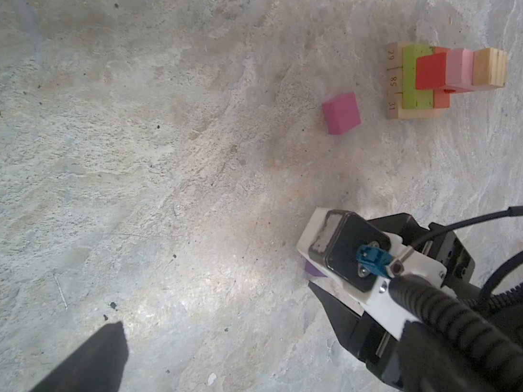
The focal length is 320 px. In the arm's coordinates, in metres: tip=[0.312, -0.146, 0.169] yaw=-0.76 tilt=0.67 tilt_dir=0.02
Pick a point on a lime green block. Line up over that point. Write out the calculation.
Lime green block: at (418, 99)
Spot straight below the gripper: (149, 228)
Gap right in the picture ≈ 0.256 m
Gap up in the picture ≈ 0.101 m
Picture right, in the arm's axes = (cos(yaw), sin(yaw)) = (cos(-0.76), sin(-0.76)) = (0.725, -0.689)
Picture up, in the arm's axes = (-sin(yaw), cos(yaw)) = (0.689, 0.725)
Move = gap right × picture right + gap up × picture up = 0.256 × (0.725, -0.689) + 0.101 × (0.689, 0.725) = (0.255, -0.103) m
Goal = tip + move = (0.312, -0.146) + (0.255, -0.103) = (0.567, -0.249) m
Distance to move = √(0.255² + (-0.103)²) = 0.275 m
Lined up already (within 0.02 m)? 0.275 ≥ 0.02, so no
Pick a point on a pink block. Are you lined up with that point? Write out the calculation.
Pink block: at (341, 109)
Spot straight below the gripper: (149, 228)
Gap right in the picture ≈ 0.166 m
Gap up in the picture ≈ 0.088 m
Picture right, in the arm's axes = (cos(yaw), sin(yaw)) = (cos(-0.76), sin(-0.76)) = (0.725, -0.689)
Picture up, in the arm's axes = (-sin(yaw), cos(yaw)) = (0.689, 0.725)
Move = gap right × picture right + gap up × picture up = 0.166 × (0.725, -0.689) + 0.088 × (0.689, 0.725) = (0.181, -0.051) m
Goal = tip + move = (0.312, -0.146) + (0.181, -0.051) = (0.493, -0.197) m
Distance to move = √(0.181² + (-0.051)²) = 0.188 m
Lined up (within 0.02 m)? 0.188 ≥ 0.02, so no
